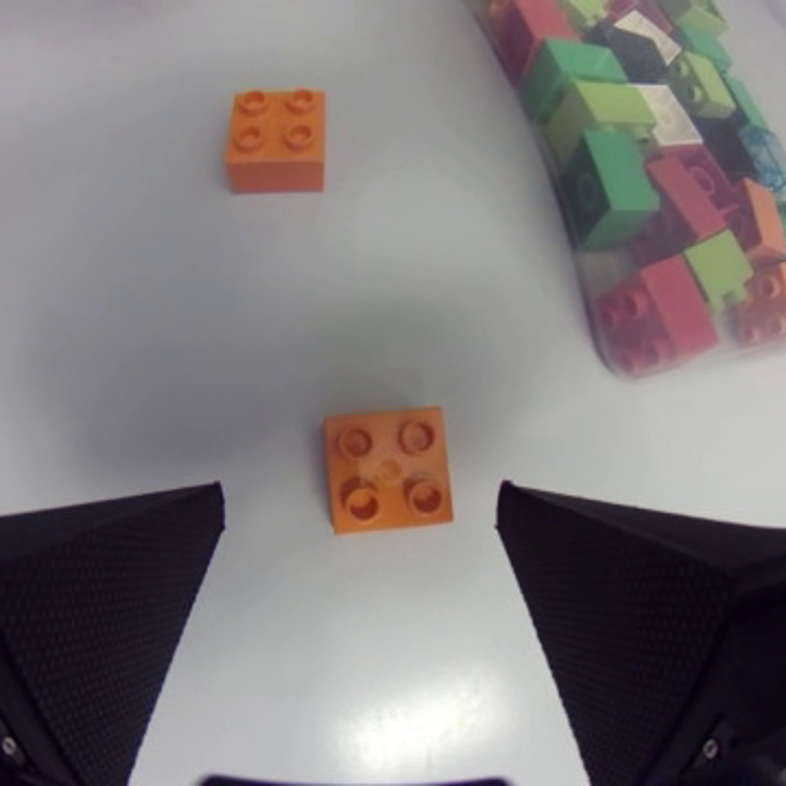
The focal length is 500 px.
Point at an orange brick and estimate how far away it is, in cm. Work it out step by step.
Pixel: (387, 468)
Edges: (325, 476), (447, 464)
Size in the image = √((447 − 325)² + (476 − 464)²) = 123 px
Real size ≈ 3.2 cm
Depth = focal length × real size / size in the image = 500 × 3.2 / 123 = 13.0 cm
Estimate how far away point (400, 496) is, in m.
0.125
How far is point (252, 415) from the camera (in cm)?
14.4
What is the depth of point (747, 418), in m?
0.161
